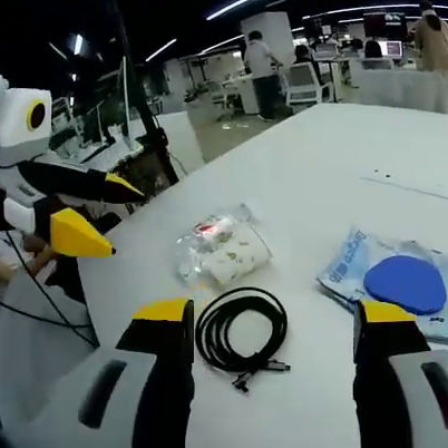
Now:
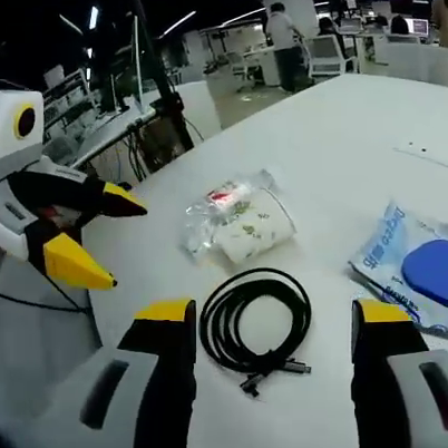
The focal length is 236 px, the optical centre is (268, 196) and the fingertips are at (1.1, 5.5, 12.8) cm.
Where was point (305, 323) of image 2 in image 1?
[282, 330]
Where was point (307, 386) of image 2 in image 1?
[288, 382]
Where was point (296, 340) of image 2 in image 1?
[276, 344]
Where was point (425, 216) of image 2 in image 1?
[385, 237]
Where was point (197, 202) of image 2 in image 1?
[186, 233]
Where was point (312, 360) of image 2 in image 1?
[290, 360]
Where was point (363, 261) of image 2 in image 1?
[329, 277]
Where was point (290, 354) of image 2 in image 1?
[271, 356]
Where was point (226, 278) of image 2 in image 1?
[215, 296]
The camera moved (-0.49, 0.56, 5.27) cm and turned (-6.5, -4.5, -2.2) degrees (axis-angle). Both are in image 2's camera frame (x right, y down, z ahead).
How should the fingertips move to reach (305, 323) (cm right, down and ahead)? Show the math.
In image 1: (282, 330)
Lens distortion: too large to triangulate
Depth by eye ≈ 19.3 cm
Right of the camera ≈ 3.3 cm
Down from the camera ≈ 11.8 cm
Offset = (right, down, depth) - fingertips = (3.3, 11.8, 19.3) - (1.1, 5.5, 12.8) = (2.2, 6.3, 6.5) cm
Is that point where the fingertips would close? no
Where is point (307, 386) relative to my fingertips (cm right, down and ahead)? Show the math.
In image 1: (288, 382)
Lens distortion: significant, but it mostly cancels in the depth
With the camera's turn undone = (288, 382) rotated by (6.5, 4.5, 2.2) degrees = (298, 344)
Parallax in y = 344 - 386 = -42 px
Pixels from centre = 344 - 196 = 148 px
Depth = (focal length * move down - pixels from centre * move ahead) / parallax = (236 * 0.56 - 148 * 5.27) / (-42) = (132.16 - 779.96) / (-42) = -647.8 / (-42) = 15.4 cm
Right of the camera ≈ 3.3 cm
Down from the camera ≈ 16.7 cm
Offset = (right, down, depth) - fingertips = (3.3, 16.7, 15.4) - (1.1, 5.5, 12.8) = (2.2, 11.2, 2.6) cm
Is that point where the fingertips would close? no
